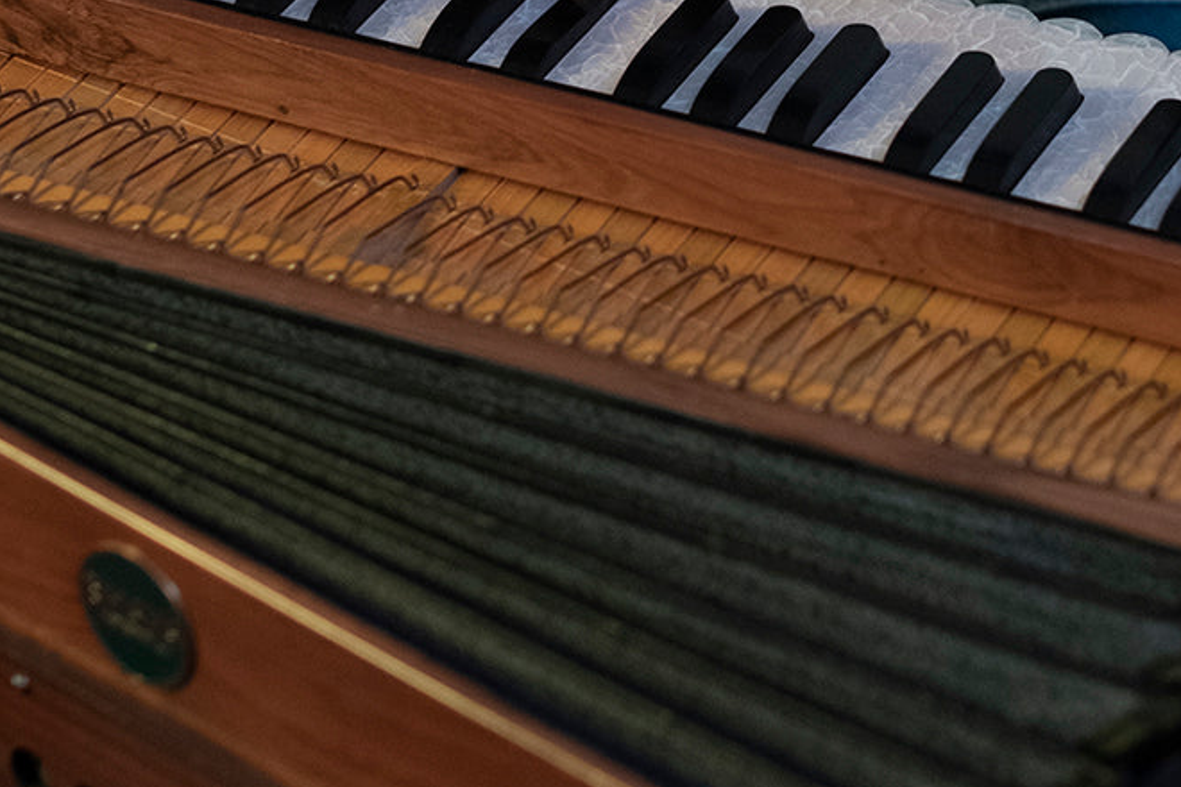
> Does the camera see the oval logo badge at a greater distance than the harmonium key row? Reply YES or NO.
NO
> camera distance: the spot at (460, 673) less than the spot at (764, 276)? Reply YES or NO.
YES
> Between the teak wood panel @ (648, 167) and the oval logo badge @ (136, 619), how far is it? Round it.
17cm
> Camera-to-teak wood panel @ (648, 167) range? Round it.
94cm
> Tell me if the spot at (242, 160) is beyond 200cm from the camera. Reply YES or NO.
NO
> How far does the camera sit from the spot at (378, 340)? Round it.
89cm
